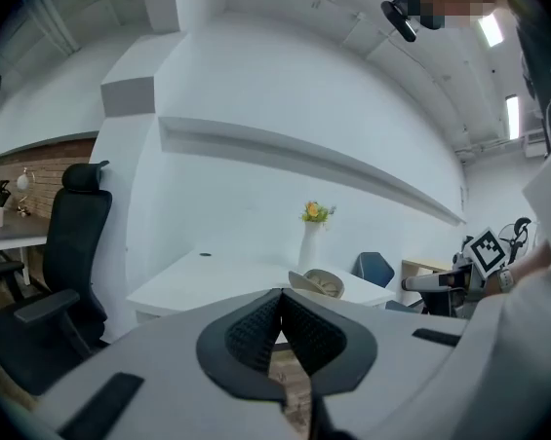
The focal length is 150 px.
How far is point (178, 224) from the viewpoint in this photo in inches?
31.08

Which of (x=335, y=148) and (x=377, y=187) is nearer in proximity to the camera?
(x=335, y=148)

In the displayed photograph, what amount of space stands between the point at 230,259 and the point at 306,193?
0.65m

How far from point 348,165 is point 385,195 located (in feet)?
1.87

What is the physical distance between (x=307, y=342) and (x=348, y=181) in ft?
4.07

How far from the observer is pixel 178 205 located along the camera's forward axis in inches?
31.08

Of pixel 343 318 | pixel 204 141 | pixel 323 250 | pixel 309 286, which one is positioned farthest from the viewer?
pixel 323 250

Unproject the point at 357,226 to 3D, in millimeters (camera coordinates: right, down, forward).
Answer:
(673, 56, 1115)

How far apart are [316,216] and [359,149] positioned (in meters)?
0.74

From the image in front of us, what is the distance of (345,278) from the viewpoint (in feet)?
1.96

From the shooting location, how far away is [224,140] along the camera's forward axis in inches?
33.79

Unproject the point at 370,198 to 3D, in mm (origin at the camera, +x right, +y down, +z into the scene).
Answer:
(840, -191, 1162)

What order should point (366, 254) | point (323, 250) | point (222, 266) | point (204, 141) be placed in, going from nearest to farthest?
point (222, 266) → point (204, 141) → point (323, 250) → point (366, 254)

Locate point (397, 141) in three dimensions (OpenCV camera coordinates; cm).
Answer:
(120.3, -77.0, 108.6)

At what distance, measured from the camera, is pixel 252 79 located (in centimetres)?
73.9

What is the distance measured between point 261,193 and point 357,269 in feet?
3.13

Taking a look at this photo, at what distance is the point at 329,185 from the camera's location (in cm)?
104.7

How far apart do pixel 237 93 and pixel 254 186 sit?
603 millimetres

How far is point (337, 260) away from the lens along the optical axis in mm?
1061

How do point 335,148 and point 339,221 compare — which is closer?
point 335,148

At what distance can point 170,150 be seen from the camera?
768 millimetres

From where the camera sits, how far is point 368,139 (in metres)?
0.97

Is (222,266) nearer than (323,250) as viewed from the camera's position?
Yes
